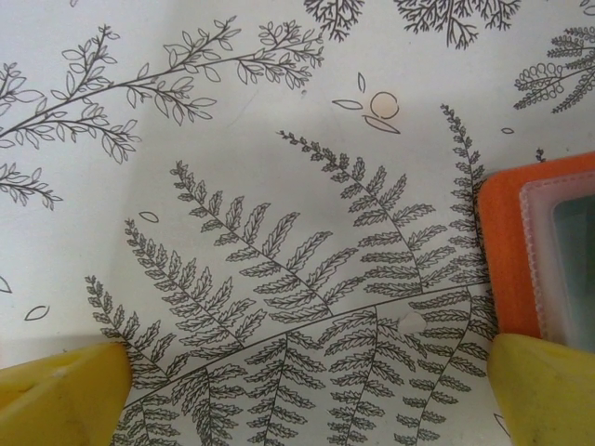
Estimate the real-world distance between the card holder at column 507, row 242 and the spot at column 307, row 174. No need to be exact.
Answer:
About 53 mm
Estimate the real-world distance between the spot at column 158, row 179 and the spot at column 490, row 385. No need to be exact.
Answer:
About 104 mm
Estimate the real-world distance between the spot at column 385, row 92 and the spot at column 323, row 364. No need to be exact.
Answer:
About 74 mm
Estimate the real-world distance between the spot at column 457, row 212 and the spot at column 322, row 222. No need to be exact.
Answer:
About 36 mm
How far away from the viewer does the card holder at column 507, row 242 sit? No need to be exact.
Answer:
About 90 mm
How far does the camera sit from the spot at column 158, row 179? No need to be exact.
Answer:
About 94 mm
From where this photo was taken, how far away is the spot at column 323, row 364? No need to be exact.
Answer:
About 96 mm
